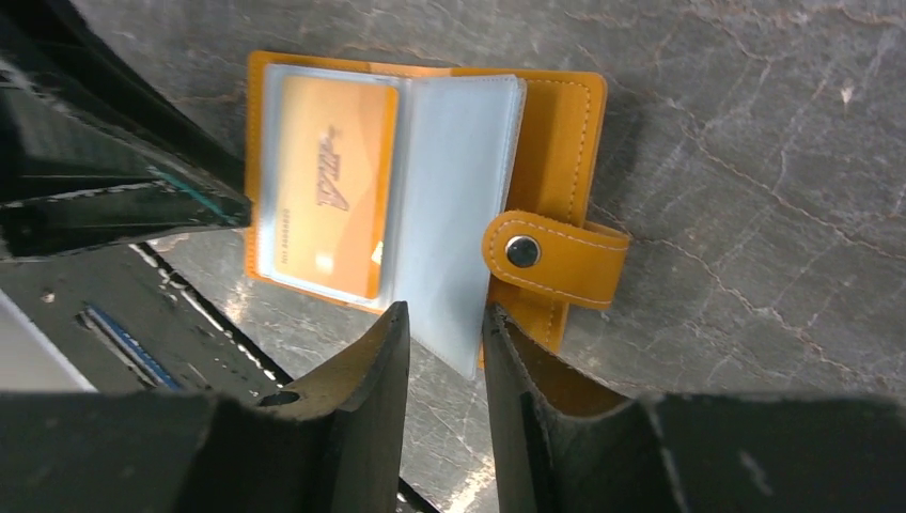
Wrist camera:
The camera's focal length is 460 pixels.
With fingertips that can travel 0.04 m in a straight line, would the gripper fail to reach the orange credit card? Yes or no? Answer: yes
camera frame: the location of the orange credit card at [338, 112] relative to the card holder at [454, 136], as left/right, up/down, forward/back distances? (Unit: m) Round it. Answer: left 0.05 m, then up 0.02 m, then forward 0.03 m
